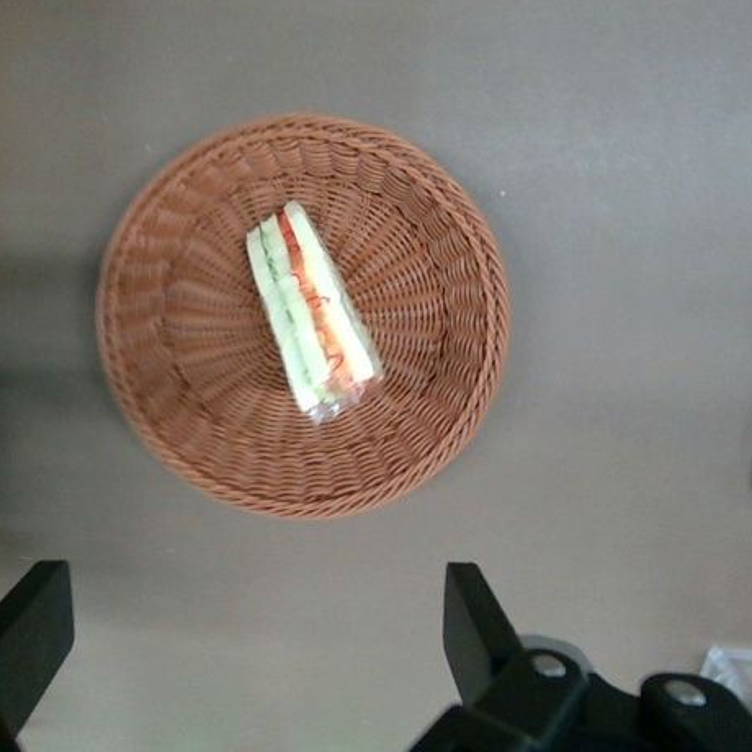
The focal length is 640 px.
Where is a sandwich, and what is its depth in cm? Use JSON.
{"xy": [311, 311], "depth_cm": 40.7}
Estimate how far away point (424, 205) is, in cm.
44.0
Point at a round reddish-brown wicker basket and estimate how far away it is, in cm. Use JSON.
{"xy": [159, 378], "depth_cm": 49.7}
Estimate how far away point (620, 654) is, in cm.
57.6
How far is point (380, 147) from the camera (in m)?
0.41
